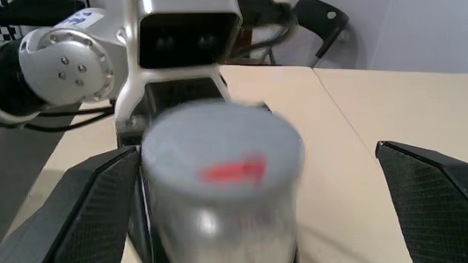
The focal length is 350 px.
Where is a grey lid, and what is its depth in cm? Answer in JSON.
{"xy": [209, 150], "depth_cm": 9.5}
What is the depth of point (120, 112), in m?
0.175
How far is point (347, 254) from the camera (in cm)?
32.8
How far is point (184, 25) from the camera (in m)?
0.134
